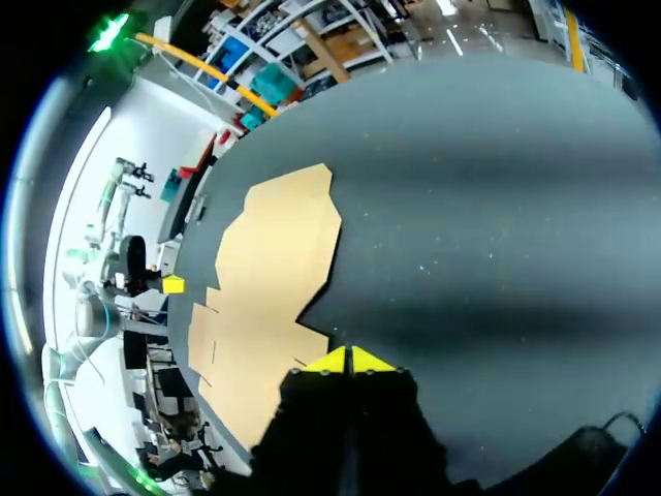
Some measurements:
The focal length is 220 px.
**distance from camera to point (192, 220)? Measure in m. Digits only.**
0.593

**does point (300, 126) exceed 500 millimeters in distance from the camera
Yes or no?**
No

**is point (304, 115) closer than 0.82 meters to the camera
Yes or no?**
Yes

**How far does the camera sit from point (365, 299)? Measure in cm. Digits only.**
17.1

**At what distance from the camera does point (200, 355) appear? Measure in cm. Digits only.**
31.6

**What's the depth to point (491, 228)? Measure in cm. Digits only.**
12.8

